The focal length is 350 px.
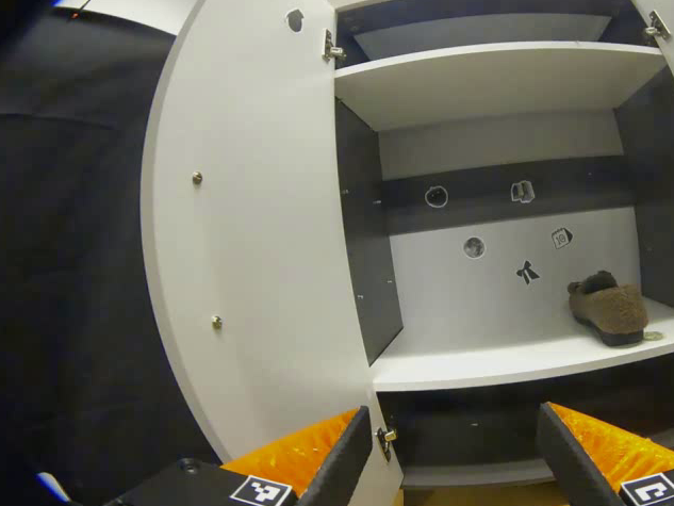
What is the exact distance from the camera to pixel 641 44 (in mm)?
267

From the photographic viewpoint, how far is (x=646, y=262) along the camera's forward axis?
41.5 centimetres

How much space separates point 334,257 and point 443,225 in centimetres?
28.4

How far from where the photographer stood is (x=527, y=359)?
13.64 inches

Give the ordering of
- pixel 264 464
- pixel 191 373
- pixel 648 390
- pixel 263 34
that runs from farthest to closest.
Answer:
1. pixel 648 390
2. pixel 263 34
3. pixel 191 373
4. pixel 264 464

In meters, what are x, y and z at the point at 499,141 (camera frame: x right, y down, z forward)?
(0.289, -0.245, 0.555)

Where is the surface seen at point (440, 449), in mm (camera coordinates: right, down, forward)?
(149, 394, 493)

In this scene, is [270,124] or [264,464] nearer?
[264,464]

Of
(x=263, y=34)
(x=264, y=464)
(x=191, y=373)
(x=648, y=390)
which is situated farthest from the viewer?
(x=648, y=390)

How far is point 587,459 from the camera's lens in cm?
6.8

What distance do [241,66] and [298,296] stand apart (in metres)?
0.23

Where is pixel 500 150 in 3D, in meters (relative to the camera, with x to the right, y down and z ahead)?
(0.291, -0.223, 0.555)

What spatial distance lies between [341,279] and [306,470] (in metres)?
0.31

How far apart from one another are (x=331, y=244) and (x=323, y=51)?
297 mm

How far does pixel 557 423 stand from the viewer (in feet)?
0.32

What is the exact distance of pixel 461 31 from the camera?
0.48 metres

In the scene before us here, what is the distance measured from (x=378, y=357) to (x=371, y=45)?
24.73 inches

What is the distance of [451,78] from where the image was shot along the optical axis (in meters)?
0.42

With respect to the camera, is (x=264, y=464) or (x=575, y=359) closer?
(x=264, y=464)

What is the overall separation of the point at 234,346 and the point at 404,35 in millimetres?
620

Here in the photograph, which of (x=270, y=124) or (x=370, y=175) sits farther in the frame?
(x=370, y=175)

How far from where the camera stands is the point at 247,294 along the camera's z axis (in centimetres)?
24.4

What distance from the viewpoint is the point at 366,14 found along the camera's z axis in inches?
17.55
